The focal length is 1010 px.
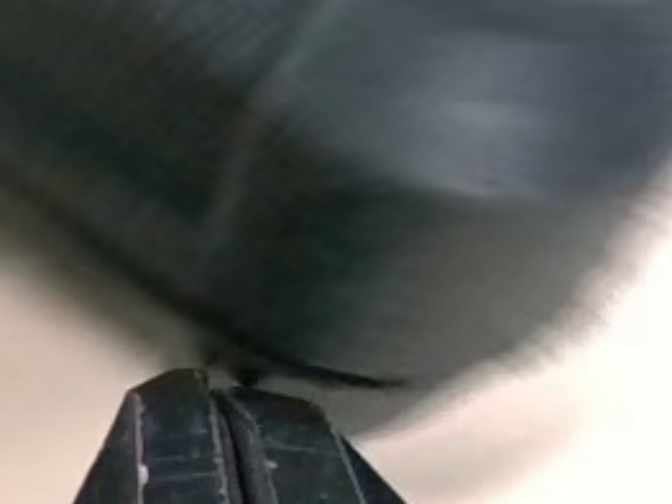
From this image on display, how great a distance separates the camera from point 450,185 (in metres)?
0.076

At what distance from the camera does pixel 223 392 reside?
0.292 ft

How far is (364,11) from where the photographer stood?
0.264ft

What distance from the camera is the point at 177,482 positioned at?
7.3 cm

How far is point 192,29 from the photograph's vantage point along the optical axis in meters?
0.082

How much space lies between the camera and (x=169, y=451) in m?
0.077

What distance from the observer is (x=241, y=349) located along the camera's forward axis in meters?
0.096

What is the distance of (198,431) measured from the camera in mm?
81

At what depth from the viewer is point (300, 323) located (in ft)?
0.295
